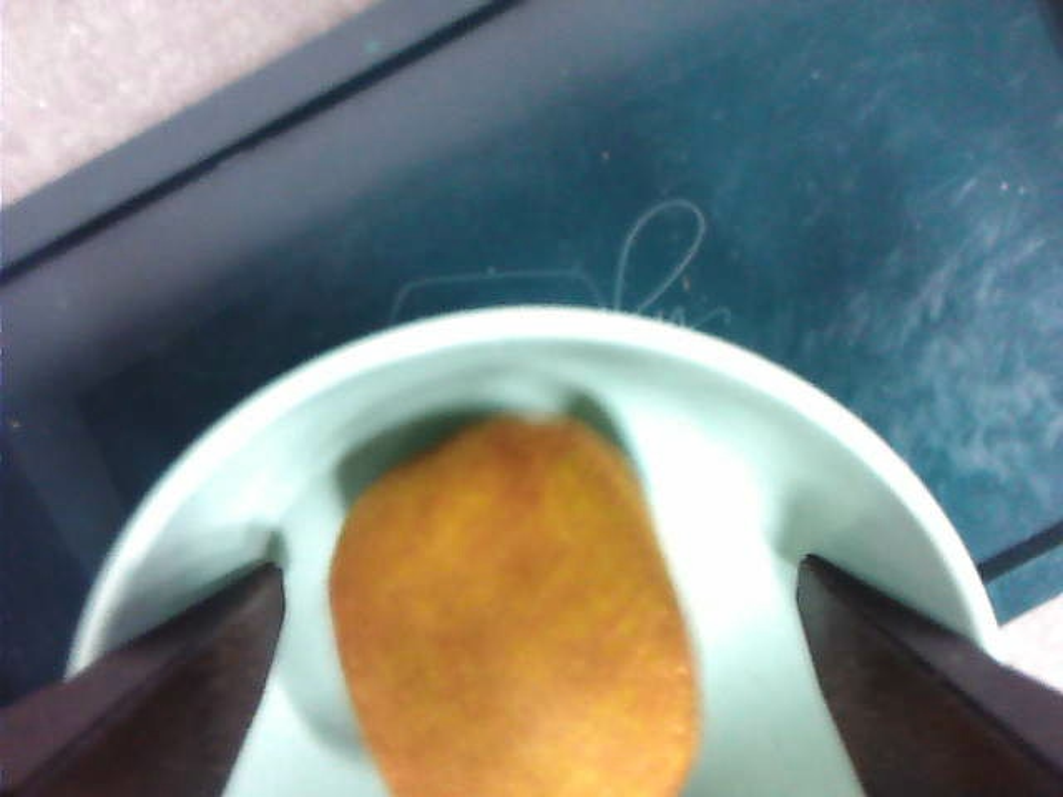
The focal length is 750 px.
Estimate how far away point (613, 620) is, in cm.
10.5
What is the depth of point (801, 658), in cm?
13.4
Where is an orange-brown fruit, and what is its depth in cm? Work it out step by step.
Location: (507, 638)
Opposite edges: (331, 606), (678, 606)
Apparent span = 678 - 331 = 347 px
Actual span: about 5.1 cm
Distance from the camera = focal length * actual span / apparent span = 750 * 5.1 / 347 = 11.0 cm
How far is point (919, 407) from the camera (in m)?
0.154
